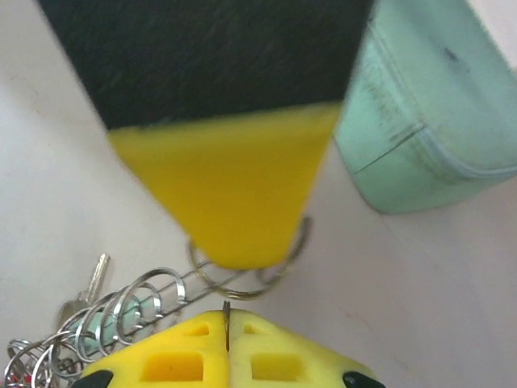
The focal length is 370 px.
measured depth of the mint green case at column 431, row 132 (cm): 30.0
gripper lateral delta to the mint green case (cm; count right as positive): 16.6
